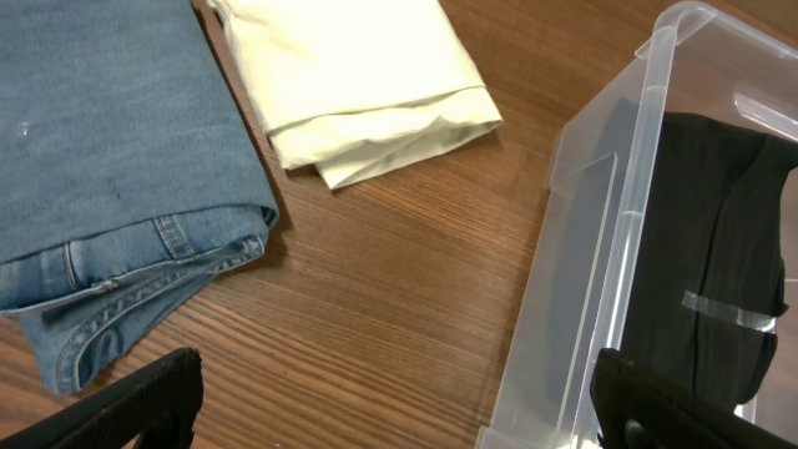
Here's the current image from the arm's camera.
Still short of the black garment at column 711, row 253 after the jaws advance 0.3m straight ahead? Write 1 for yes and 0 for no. 0
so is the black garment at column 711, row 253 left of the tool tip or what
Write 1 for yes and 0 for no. 0
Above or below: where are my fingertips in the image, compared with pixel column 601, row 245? below
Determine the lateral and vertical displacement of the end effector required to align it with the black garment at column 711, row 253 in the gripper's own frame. right: 0.236m / down: 0.080m
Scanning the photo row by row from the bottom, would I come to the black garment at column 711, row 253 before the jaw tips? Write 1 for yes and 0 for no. 0
